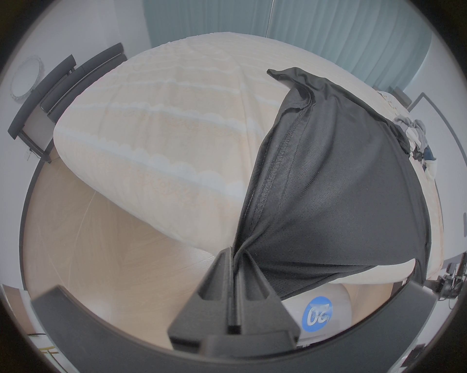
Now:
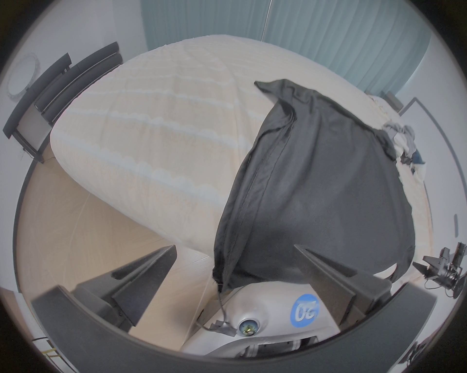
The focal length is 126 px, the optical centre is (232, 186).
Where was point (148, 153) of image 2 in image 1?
[146, 139]
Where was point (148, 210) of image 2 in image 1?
[143, 201]
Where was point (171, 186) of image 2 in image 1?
[169, 173]
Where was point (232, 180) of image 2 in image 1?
[240, 166]
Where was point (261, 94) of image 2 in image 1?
[271, 81]
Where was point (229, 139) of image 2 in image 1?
[236, 122]
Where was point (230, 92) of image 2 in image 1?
[236, 78]
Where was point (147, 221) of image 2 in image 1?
[143, 215]
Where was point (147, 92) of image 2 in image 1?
[149, 82]
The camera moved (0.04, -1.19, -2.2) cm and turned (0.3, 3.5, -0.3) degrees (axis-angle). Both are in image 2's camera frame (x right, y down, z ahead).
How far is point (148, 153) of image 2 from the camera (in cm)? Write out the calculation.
Match in image 1: (146, 139)
Lens distortion: too large to triangulate
Depth ≈ 13.8 cm
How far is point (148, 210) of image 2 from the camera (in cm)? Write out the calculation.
Match in image 1: (143, 201)
Lens distortion: too large to triangulate
Depth ≈ 12.6 cm
